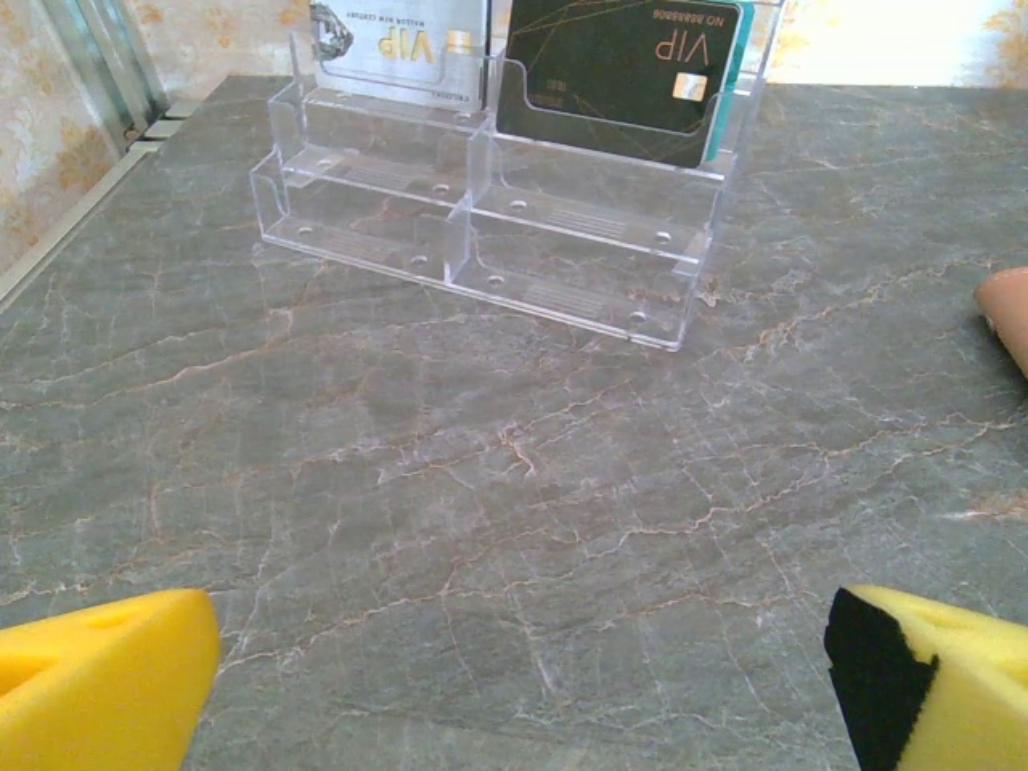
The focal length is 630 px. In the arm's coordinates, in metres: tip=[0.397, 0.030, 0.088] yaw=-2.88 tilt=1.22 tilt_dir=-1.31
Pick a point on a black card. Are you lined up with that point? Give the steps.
Black card: at (636, 65)
Going straight down, the gripper lands at: (514, 759)
Offset right in the image: about 0.045 m
Offset up in the image: about 0.205 m
Image right, in the arm's axes = (cos(yaw), sin(yaw)) = (cos(-2.88), sin(-2.88)) = (-0.966, -0.259)
Image up, in the arm's axes = (-sin(yaw), cos(yaw)) = (0.259, -0.966)
Move = offset right * image right + offset up * image up = 0.045 * (-0.966, -0.259) + 0.205 * (0.259, -0.966) = (0.010, -0.210) m
Target = tip + move = (0.397, 0.030) + (0.010, -0.210) = (0.407, -0.180) m
Length of the move = sqrt(0.010^2 + (-0.210)^2) = 0.210 m
Lined up (within 0.02 m)? 0.210 >= 0.02, so no
